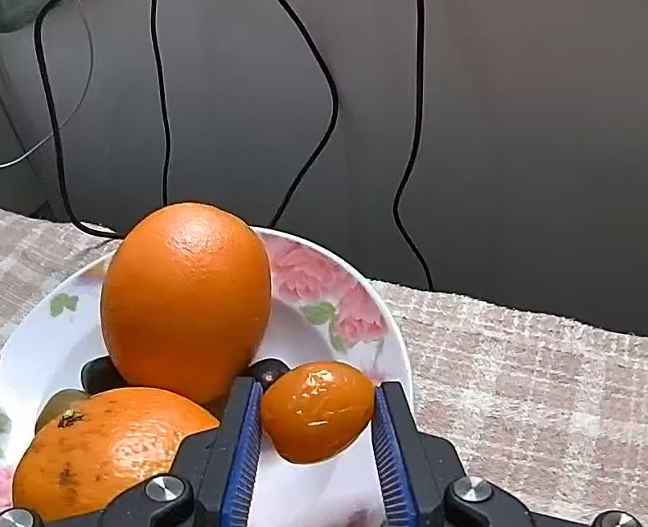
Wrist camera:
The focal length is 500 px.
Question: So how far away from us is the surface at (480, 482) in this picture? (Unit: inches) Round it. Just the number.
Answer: 3

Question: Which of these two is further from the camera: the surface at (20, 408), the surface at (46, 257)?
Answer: surface at (46, 257)

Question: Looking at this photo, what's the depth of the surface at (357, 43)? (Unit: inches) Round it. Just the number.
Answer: 11

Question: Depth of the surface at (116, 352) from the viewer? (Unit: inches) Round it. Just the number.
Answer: 7

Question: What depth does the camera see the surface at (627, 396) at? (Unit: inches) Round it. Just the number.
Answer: 7

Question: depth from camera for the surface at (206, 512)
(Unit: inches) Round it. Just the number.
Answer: 3

